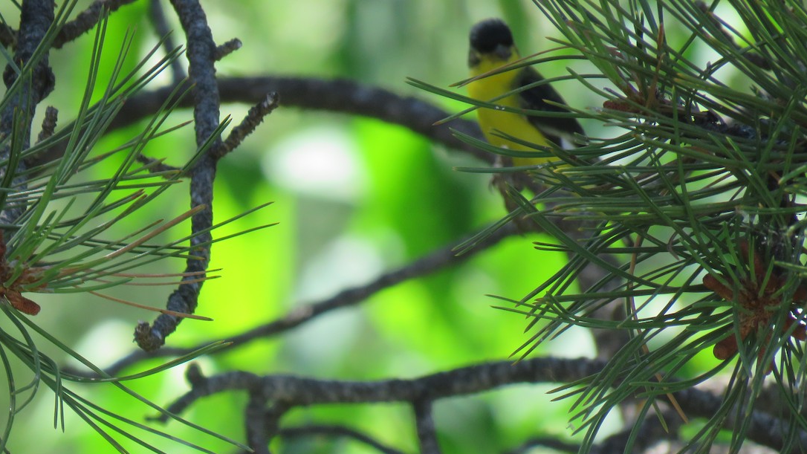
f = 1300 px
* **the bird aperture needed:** 3.9 centimeters
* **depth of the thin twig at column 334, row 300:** 59.3 centimeters
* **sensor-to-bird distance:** 70.3 centimeters
